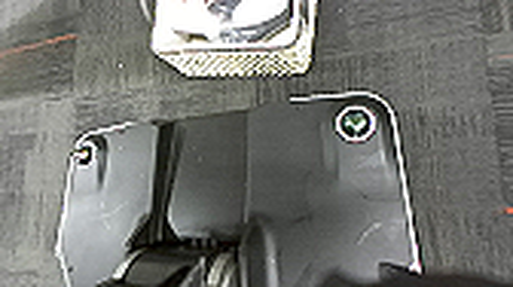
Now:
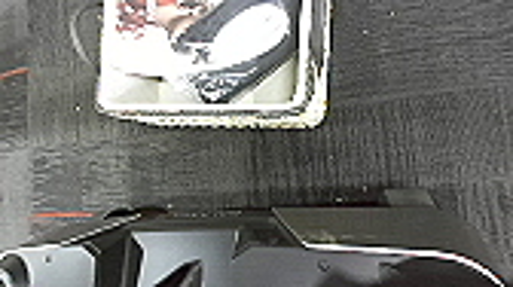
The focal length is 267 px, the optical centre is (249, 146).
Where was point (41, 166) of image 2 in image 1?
[83, 111]
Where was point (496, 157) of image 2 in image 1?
[419, 91]
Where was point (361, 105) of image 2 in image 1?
[335, 59]
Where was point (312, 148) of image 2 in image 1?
[300, 89]
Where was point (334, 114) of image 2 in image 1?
[316, 65]
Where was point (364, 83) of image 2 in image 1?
[338, 45]
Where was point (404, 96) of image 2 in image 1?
[363, 53]
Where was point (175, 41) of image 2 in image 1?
[210, 5]
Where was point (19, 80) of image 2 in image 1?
[68, 45]
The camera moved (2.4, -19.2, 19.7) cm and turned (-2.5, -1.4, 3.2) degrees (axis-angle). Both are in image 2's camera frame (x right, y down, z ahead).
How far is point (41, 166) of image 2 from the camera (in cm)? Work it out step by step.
In image 1: (83, 111)
Lens distortion: small
Corrected for the turn = (83, 111) rotated by (2.5, 1.4, -3.2) degrees = (89, 109)
Disparity in y = 109 - 166 = -57 px
Pixels from centre = 109 - 146 = -37 px
Depth = (focal length * move down - pixels from centre * move ahead) / disparity = (267 * (-19.2) - (-37) * 19.7) / (-57) = (-5126.4 - (-728.9)) / (-57) = -4397.5 / (-57) = 77.1 cm
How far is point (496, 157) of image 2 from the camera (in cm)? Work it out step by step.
In image 1: (419, 91)
Lens distortion: small
Corrected for the turn = (419, 91) rotated by (2.5, 1.4, -3.2) degrees = (426, 68)
Disparity in y = 68 - 157 = -89 px
Pixels from centre = 68 - 146 = -78 px
Depth = (focal length * move down - pixels from centre * move ahead) / disparity = (267 * (-19.2) - (-78) * 19.7) / (-89) = (-5126.4 - (-1536.6)) / (-89) = -3589.8 / (-89) = 40.3 cm
